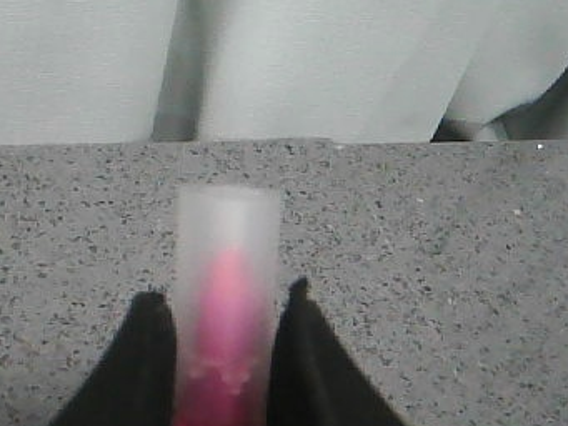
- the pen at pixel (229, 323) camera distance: 105mm.
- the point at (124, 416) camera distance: 82mm.
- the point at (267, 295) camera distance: 109mm.
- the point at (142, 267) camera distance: 308mm.
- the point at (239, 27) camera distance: 323mm.
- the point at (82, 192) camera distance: 320mm.
